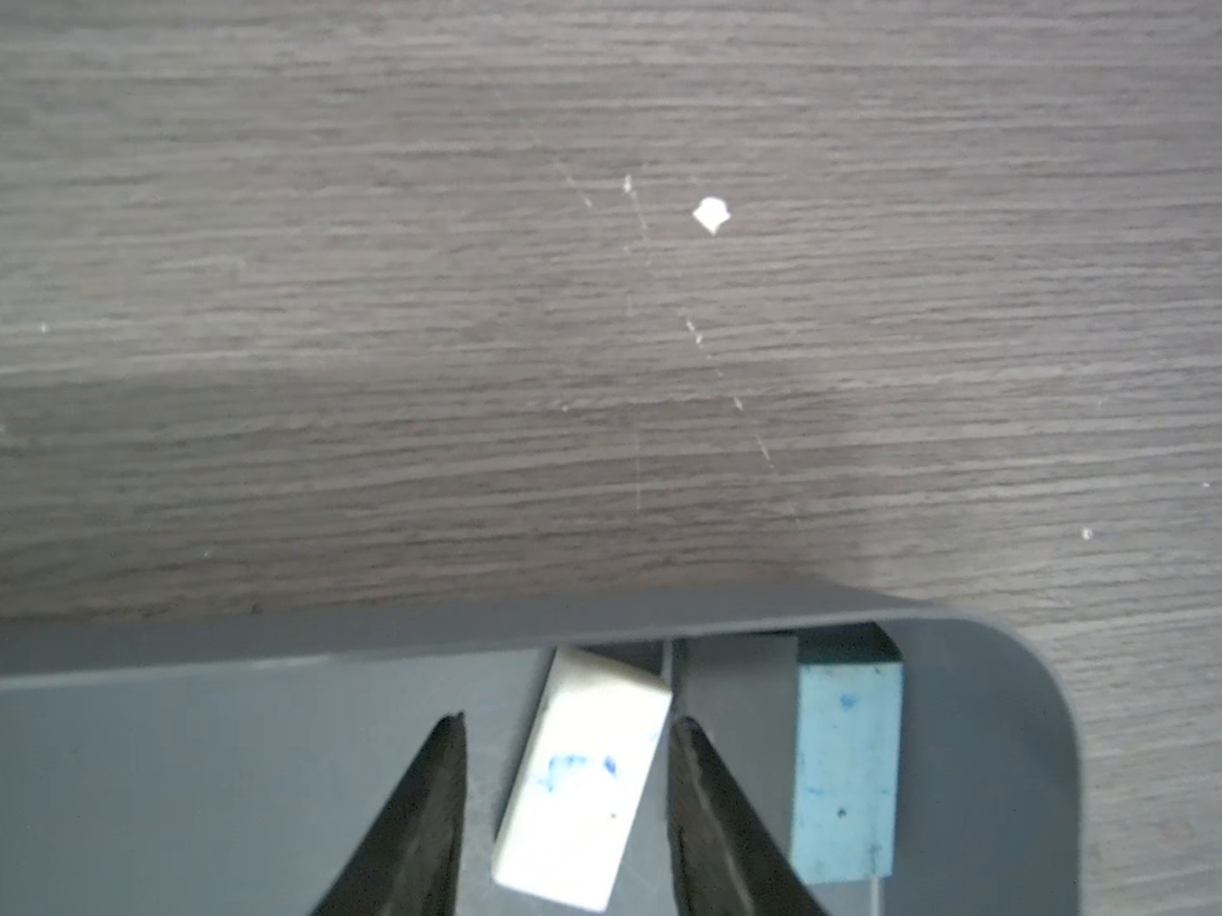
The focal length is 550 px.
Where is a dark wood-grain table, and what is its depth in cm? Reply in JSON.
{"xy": [586, 317], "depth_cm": 12.1}
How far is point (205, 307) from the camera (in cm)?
11.4
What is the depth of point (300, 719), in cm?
11.6
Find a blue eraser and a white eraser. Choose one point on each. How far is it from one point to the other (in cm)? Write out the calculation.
Blue eraser: pixel (843, 767), depth: about 11.6 cm
White eraser: pixel (586, 783), depth: about 10.7 cm
Gap across the image: about 5.4 cm
Depth gap = 11.6 - 10.7 = 0.9 cm
Distance = sqrt(gap across the image^2 + depth gap^2) = sqrt(5.4^2 + 0.9^2) = 5.5 cm
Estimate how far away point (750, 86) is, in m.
0.124
